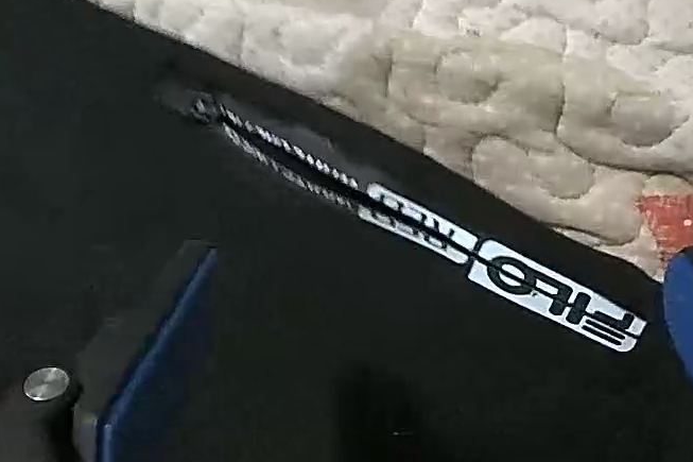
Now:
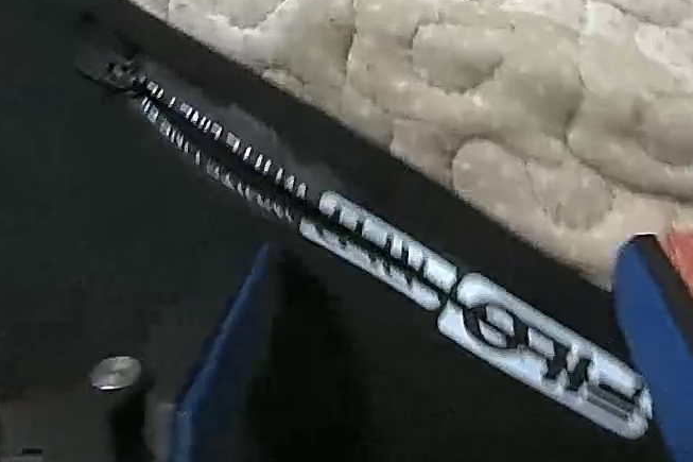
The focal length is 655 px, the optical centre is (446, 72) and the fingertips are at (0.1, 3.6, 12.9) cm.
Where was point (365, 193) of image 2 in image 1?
[403, 184]
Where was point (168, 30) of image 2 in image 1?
[240, 71]
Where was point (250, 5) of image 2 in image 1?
[309, 50]
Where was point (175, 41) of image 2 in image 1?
[246, 80]
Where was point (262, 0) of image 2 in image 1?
[318, 46]
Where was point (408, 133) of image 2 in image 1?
[437, 137]
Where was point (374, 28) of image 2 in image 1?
[407, 60]
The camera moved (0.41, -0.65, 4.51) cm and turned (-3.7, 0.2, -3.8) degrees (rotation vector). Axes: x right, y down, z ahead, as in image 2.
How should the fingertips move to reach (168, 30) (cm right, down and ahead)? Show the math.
Match in image 1: (240, 71)
Lens distortion: too large to triangulate
Depth ≈ 14.0 cm
Right of the camera ≈ -6.4 cm
Down from the camera ≈ -1.0 cm
Offset = (right, down, depth) - fingertips = (-6.4, -1.0, 14.0) - (0.1, 3.6, 12.9) = (-6.5, -4.6, 1.1) cm
Would the fingertips close on that exact spot? no
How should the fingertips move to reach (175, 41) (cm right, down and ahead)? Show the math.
Match in image 1: (246, 80)
Lens distortion: too large to triangulate
Depth ≈ 13.8 cm
Right of the camera ≈ -6.1 cm
Down from the camera ≈ -0.7 cm
Offset = (right, down, depth) - fingertips = (-6.1, -0.7, 13.8) - (0.1, 3.6, 12.9) = (-6.2, -4.3, 0.9) cm
Would the fingertips close on that exact spot? no
